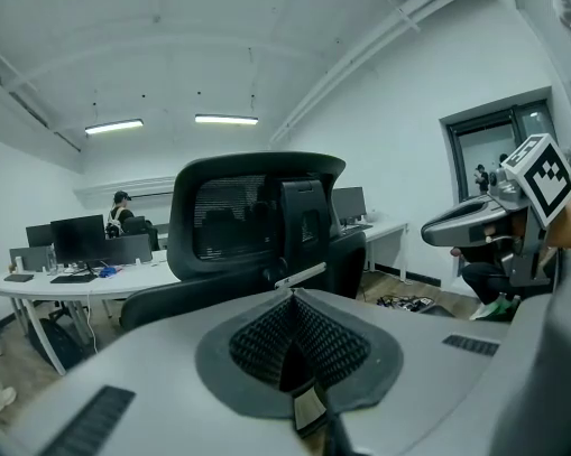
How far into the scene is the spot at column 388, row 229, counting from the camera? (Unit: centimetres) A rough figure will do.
154 cm.

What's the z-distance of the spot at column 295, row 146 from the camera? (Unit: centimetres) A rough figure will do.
That's 366 cm.

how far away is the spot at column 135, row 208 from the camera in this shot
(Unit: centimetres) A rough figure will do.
The spot at column 135, row 208 sits about 352 cm away.

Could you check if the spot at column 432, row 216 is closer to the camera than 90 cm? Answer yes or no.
no

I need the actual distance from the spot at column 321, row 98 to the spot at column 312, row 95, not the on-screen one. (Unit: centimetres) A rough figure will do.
~17 cm

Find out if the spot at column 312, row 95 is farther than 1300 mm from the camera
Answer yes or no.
yes

